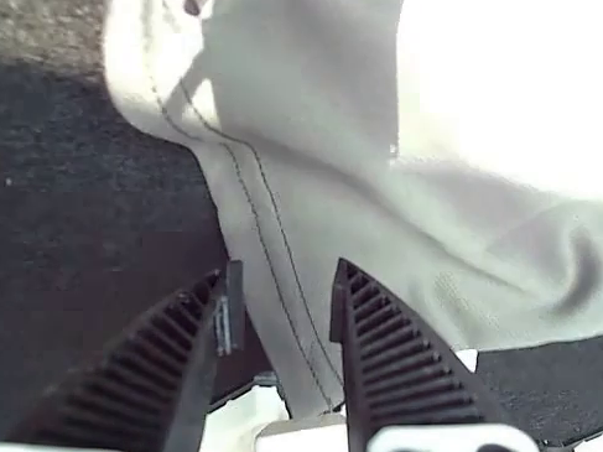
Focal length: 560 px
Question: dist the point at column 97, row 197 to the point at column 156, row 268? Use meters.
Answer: 0.031 meters

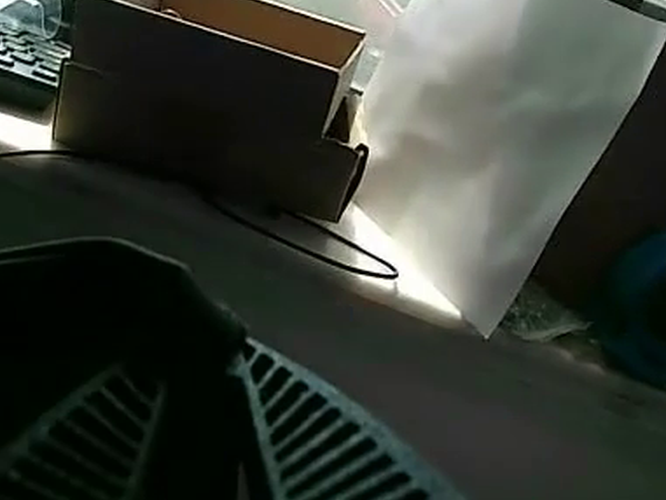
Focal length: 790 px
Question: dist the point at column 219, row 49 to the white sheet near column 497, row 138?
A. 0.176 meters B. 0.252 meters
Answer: A.

